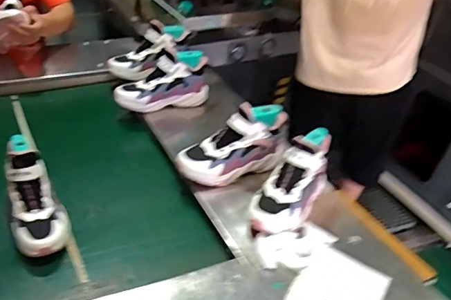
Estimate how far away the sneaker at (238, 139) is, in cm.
94.5
